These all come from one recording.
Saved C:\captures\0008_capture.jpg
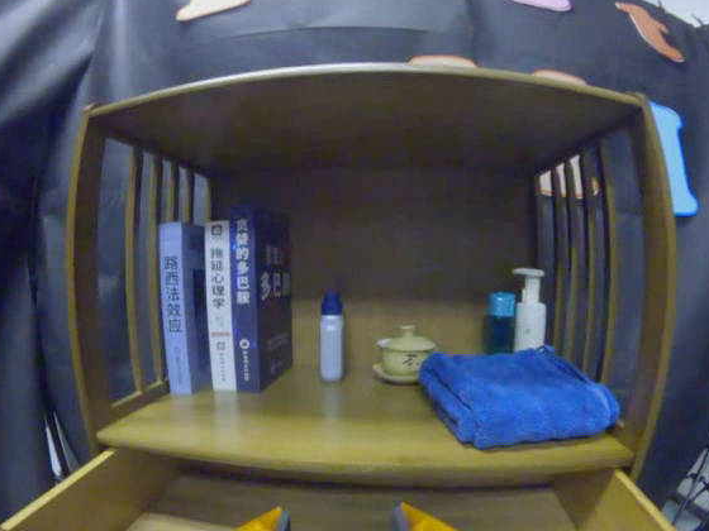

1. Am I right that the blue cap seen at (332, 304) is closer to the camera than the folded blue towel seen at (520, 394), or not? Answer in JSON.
{"estimate": false}
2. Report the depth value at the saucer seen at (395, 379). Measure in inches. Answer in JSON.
{"estimate_in": 21.3}
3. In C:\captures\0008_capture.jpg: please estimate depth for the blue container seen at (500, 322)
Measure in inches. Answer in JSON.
{"estimate_in": 22.5}
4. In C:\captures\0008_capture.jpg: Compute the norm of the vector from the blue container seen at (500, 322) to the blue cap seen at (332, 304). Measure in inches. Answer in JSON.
{"estimate_in": 9.6}
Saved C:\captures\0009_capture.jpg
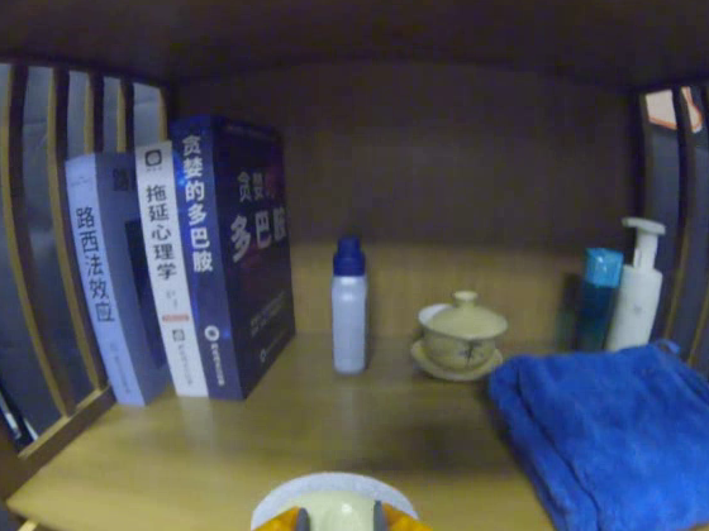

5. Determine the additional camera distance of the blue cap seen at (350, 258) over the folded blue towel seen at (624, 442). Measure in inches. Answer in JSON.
{"estimate_in": 7.5}
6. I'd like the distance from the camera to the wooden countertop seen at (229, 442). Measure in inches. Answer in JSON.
{"estimate_in": 10.7}
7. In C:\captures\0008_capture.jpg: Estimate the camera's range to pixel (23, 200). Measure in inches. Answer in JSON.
{"estimate_in": 22.3}
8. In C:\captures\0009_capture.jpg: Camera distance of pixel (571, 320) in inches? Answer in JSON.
{"estimate_in": 17.6}
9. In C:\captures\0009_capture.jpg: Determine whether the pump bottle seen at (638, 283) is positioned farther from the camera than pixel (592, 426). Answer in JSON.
{"estimate": true}
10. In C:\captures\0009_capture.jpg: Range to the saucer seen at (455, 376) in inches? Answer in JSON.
{"estimate_in": 13.8}
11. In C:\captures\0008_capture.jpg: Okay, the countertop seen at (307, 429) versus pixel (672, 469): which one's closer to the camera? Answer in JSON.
{"estimate": "countertop seen at (307, 429)"}
